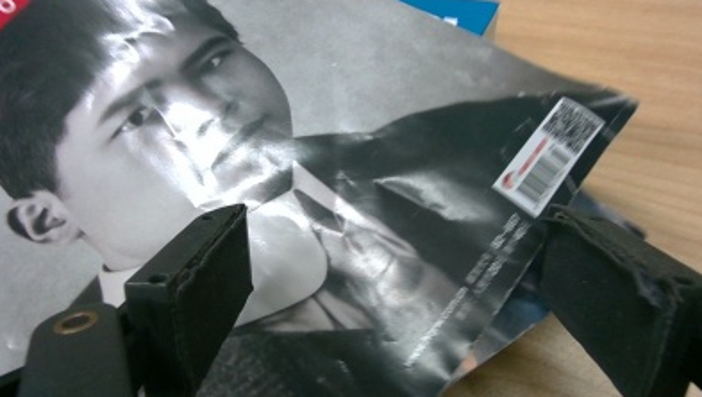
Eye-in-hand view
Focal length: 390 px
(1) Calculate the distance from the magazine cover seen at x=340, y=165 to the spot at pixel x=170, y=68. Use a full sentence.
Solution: The Euclidean distance from the magazine cover seen at x=340, y=165 to the spot at pixel x=170, y=68 measures 91 millimetres.
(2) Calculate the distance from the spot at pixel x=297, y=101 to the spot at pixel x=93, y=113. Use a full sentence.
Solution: The Euclidean distance from the spot at pixel x=297, y=101 to the spot at pixel x=93, y=113 measures 84 millimetres.
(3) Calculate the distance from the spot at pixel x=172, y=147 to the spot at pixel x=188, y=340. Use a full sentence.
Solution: The Euclidean distance from the spot at pixel x=172, y=147 to the spot at pixel x=188, y=340 measures 94 millimetres.
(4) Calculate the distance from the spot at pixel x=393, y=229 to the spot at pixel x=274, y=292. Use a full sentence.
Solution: The Euclidean distance from the spot at pixel x=393, y=229 to the spot at pixel x=274, y=292 measures 35 millimetres.
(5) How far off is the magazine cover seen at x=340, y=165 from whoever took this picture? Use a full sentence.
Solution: From the viewpoint of this photo, the magazine cover seen at x=340, y=165 is 115 millimetres away.
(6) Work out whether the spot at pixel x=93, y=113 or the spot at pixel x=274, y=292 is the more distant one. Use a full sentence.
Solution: In this photo, of the spot at pixel x=93, y=113 and the spot at pixel x=274, y=292, the more distant one is the spot at pixel x=93, y=113.
